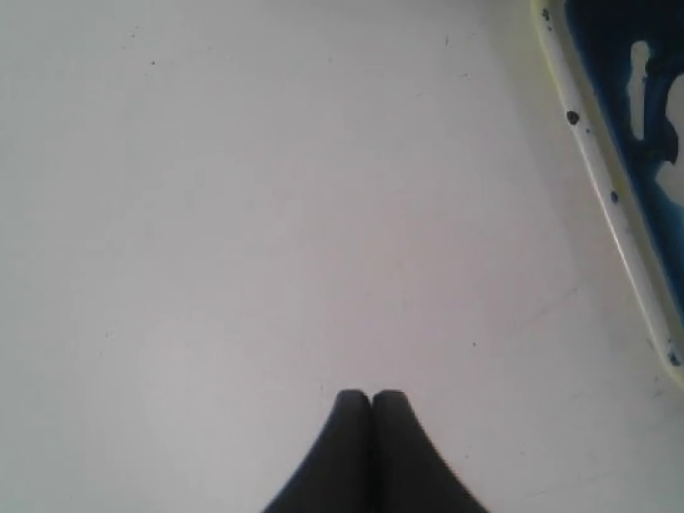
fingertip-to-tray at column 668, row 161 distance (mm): 190
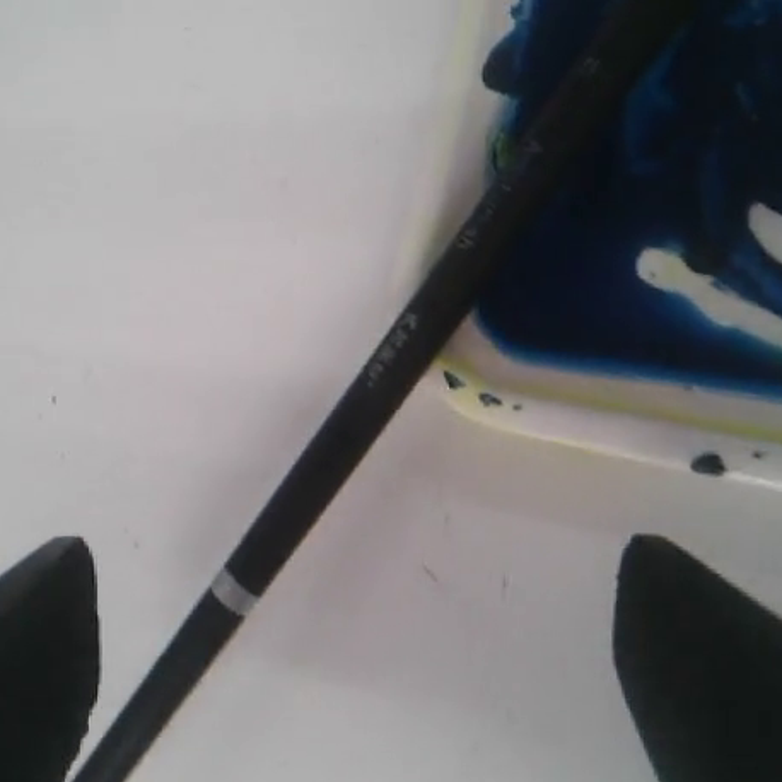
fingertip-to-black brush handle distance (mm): 131
